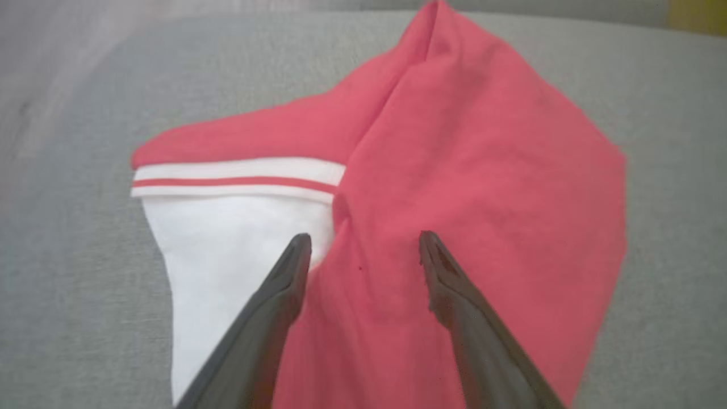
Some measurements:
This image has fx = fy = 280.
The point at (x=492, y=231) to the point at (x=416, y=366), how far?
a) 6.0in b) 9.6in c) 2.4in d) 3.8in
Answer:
c
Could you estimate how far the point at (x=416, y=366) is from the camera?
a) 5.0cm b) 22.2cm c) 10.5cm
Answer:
c
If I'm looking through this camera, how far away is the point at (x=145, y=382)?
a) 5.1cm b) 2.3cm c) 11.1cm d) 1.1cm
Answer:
c
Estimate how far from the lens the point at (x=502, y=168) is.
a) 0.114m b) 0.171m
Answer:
a
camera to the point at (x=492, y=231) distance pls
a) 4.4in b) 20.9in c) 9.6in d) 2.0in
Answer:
a
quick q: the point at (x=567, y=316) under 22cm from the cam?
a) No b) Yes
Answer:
b
